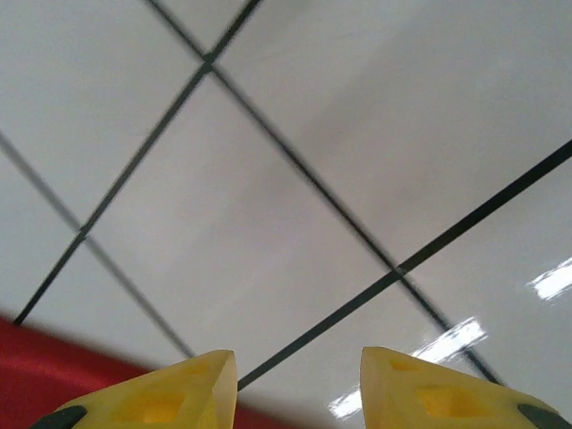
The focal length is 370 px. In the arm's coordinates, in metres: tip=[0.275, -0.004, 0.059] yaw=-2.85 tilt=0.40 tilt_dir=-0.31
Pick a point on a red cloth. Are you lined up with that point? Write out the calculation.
Red cloth: pixel (40, 371)
Where the gripper would land: (340, 292)
Gap right in the image: about -0.168 m
Gap up in the image: about -0.066 m
Image right, in the arm's axes = (cos(yaw), sin(yaw)) = (cos(-2.85), sin(-2.85)) = (-0.958, -0.287)
Image up, in the arm's axes = (-sin(yaw), cos(yaw)) = (0.287, -0.958)
Move = gap right * image right + gap up * image up = -0.168 * (-0.958, -0.287) + (-0.066) * (0.287, -0.958) = (0.142, 0.111) m
Target = tip + move = (0.275, -0.004) + (0.142, 0.111) = (0.417, 0.107) m
Distance to move = sqrt(0.142^2 + 0.111^2) = 0.180 m
Lined up (within 0.02 m)? 0.180 >= 0.02, so no
